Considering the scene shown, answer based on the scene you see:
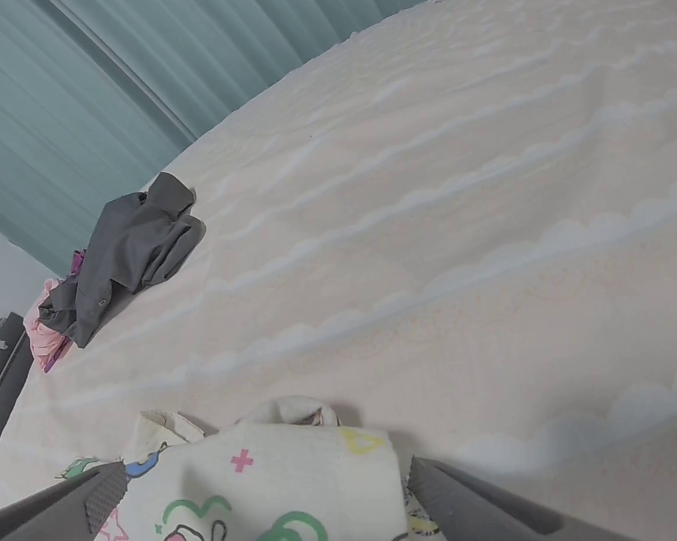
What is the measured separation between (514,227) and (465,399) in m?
0.091

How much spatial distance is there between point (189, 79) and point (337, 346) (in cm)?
147.5

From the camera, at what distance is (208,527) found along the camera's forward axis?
0.230ft

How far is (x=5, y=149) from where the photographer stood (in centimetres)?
102.6

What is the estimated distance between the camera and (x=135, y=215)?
0.360 m

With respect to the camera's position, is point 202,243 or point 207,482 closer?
point 207,482

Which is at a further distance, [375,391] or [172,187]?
[172,187]

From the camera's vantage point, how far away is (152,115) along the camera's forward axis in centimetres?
119.2

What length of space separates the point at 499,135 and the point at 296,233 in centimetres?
16.4

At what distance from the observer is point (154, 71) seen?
107.3 centimetres

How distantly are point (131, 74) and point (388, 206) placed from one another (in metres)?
1.514

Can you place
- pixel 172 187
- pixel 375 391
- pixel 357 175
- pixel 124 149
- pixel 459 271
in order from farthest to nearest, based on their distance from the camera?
pixel 124 149 → pixel 172 187 → pixel 357 175 → pixel 459 271 → pixel 375 391

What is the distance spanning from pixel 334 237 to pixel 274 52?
1.324 m

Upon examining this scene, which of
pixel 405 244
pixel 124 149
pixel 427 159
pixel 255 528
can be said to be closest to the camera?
pixel 255 528

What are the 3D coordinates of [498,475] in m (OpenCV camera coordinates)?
(0.058, 0.064, 0.085)

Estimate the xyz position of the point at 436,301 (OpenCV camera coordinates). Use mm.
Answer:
(45, 13, 141)

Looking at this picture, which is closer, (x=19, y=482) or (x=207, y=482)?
(x=207, y=482)

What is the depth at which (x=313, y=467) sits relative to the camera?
0.077m

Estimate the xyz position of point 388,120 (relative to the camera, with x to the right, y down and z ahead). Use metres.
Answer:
(0.053, -0.146, 0.292)

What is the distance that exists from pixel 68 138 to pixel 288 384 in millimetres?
1840

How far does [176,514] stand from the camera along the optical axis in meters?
0.077

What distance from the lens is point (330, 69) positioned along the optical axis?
645mm

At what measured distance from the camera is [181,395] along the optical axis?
17.7 cm
